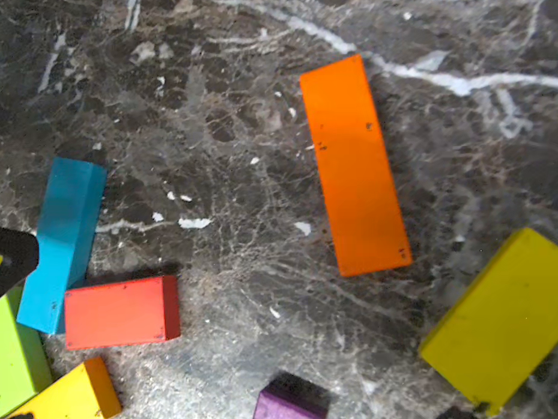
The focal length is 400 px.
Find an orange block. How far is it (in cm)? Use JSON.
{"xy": [370, 243], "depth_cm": 16.8}
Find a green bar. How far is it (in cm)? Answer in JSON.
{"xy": [14, 360], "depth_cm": 22.4}
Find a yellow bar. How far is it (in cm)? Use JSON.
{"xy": [535, 290], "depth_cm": 14.6}
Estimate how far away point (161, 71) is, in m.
0.234
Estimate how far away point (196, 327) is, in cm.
20.5
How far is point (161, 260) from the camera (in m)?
0.217
